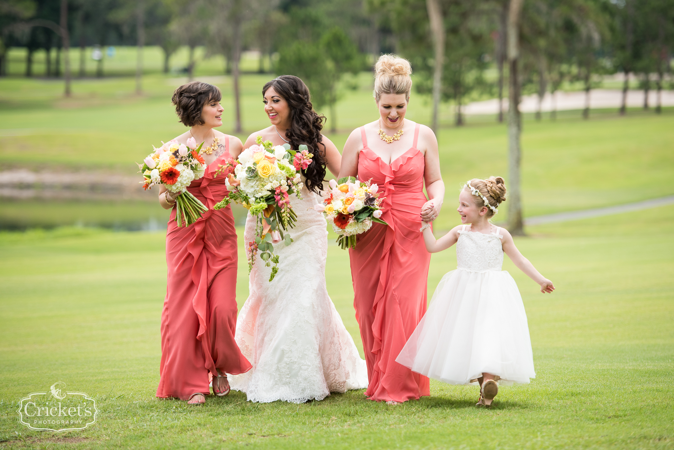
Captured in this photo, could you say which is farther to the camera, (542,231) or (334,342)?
(542,231)

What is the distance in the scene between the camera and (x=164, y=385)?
10648 mm

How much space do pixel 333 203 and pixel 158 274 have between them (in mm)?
19940

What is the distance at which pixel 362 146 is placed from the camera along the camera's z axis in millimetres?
11055

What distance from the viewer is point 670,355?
542 inches

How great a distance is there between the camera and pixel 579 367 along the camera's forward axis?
12695mm

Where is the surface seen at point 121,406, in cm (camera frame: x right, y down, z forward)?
(-176, 147, 1012)

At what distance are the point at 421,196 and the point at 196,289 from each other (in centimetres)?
213

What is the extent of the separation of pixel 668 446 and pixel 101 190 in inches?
2732

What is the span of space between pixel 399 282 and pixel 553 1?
3468 centimetres

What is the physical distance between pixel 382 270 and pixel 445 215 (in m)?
44.4

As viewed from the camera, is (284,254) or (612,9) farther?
(612,9)

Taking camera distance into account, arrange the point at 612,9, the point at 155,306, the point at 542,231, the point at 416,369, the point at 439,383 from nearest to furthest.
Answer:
the point at 416,369, the point at 439,383, the point at 155,306, the point at 542,231, the point at 612,9

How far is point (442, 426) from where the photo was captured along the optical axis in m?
8.40

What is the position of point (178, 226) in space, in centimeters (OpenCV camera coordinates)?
(-139, 1, 1092)

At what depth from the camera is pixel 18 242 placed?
4375 centimetres

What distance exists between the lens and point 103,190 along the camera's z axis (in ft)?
244

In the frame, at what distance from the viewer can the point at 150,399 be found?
1055 centimetres

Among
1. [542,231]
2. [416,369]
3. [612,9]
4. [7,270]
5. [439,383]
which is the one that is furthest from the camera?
[612,9]

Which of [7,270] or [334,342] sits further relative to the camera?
[7,270]

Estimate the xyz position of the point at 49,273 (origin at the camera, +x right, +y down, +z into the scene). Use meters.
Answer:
(-7.13, 1.20, 30.78)

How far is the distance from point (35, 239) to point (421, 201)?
119 feet

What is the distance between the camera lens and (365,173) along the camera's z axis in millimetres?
10883
